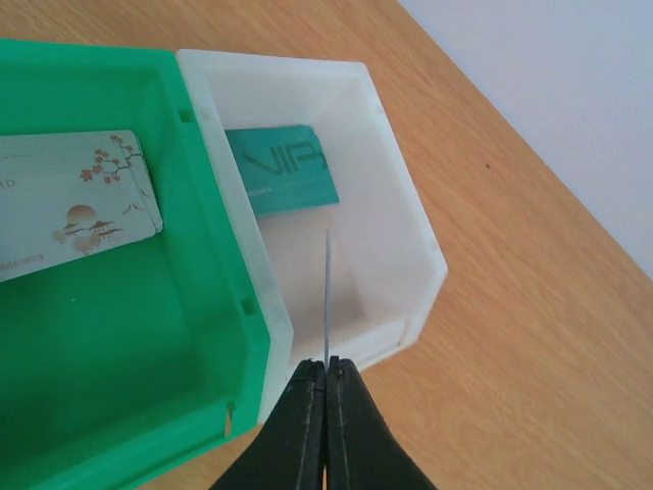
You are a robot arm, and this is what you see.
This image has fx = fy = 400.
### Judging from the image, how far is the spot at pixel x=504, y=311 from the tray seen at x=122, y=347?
12.7 inches.

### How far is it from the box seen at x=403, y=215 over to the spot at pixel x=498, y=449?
8.6 inches.

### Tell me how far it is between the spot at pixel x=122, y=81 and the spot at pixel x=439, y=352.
11.0 inches.

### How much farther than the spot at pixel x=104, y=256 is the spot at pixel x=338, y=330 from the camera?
2.5 inches.

